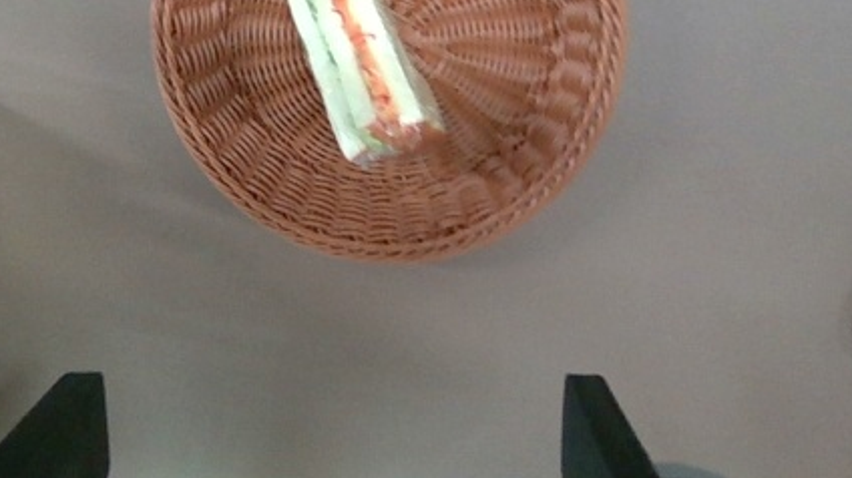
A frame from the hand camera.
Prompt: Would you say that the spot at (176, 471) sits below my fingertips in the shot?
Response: yes

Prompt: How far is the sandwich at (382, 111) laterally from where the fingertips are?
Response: 0.5 cm to the right

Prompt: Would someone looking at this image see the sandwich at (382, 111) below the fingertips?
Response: no

